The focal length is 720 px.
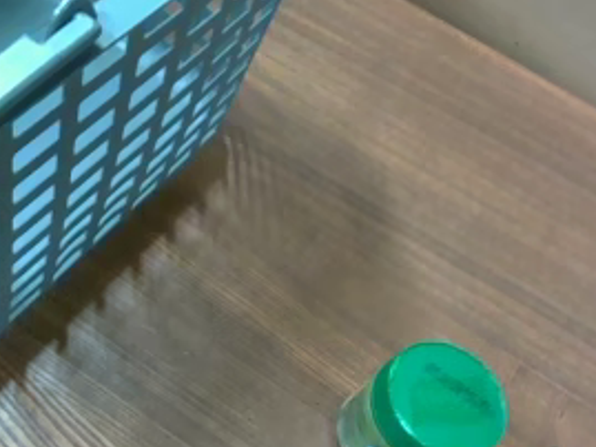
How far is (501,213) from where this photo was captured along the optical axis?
60.4cm

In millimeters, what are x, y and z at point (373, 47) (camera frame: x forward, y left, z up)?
(673, -63, 157)

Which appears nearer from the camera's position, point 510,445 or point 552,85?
point 510,445

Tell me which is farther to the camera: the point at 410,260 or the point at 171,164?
the point at 410,260

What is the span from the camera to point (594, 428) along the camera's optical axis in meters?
0.520

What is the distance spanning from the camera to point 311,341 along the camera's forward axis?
1.619 feet

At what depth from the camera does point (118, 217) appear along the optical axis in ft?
1.457

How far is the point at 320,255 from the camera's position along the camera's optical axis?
1.748 ft

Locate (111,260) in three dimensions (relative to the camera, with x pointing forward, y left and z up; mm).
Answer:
(482, 128, -25)

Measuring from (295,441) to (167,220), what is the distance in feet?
0.579

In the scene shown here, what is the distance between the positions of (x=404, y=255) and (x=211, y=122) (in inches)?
6.97

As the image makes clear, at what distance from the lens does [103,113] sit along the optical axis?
294mm

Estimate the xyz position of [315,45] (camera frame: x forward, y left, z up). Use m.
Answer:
(0.656, -0.013, 0.157)

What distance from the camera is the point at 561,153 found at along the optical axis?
2.159 ft

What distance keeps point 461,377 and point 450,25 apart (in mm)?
415

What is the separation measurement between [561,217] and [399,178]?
5.13 inches

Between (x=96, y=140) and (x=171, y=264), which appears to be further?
(x=171, y=264)

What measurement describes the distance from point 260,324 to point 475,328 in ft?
0.506

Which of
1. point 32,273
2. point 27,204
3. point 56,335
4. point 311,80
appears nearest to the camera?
point 27,204

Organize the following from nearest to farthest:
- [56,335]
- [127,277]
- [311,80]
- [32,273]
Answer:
[32,273], [56,335], [127,277], [311,80]

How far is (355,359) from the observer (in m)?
0.496

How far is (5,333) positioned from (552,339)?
1.242 feet

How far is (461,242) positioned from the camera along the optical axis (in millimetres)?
577
